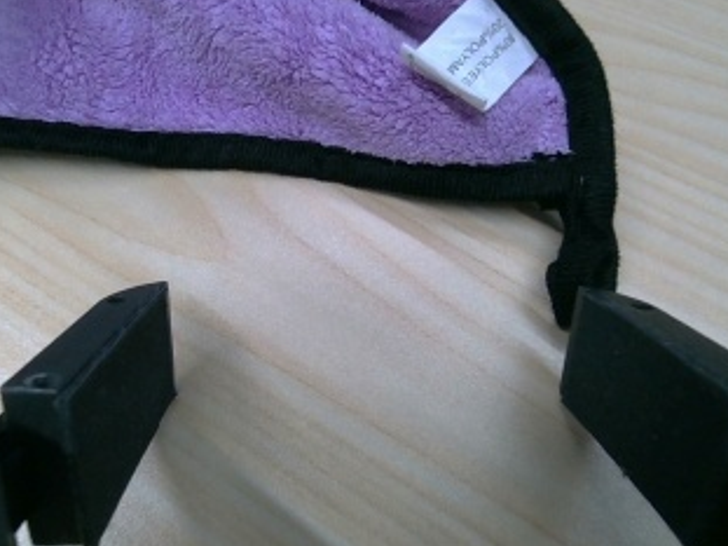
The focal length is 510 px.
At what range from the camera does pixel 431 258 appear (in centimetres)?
11.8

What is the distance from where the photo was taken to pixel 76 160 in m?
0.123

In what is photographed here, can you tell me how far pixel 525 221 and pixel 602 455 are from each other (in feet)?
0.176

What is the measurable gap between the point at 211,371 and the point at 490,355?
57mm

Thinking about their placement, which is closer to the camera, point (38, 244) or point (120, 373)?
point (120, 373)

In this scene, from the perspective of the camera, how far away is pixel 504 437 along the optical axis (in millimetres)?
100

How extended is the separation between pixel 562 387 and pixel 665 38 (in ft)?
0.399

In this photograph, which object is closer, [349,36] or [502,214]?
[349,36]

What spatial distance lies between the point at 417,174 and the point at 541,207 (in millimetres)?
34

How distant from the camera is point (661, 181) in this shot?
135 millimetres

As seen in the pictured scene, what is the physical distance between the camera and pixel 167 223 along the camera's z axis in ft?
0.383

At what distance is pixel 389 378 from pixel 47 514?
64mm

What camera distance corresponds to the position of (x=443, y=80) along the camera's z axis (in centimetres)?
9.6

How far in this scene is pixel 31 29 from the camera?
12.6 centimetres

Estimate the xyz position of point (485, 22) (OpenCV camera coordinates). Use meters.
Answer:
(0.022, -0.046, 0.096)

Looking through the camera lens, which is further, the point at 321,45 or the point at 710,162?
the point at 710,162

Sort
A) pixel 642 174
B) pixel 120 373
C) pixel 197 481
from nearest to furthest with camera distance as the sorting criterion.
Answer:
pixel 120 373, pixel 197 481, pixel 642 174

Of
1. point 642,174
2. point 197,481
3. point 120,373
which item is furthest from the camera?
point 642,174

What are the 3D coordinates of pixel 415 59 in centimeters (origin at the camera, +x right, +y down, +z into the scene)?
(0.9, -4.0, 9.6)

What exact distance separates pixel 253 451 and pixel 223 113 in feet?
0.238

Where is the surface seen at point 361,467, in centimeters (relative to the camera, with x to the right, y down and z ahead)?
(-0.1, 3.6, 9.5)

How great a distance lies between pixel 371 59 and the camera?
0.101 metres

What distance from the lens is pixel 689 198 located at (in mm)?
133
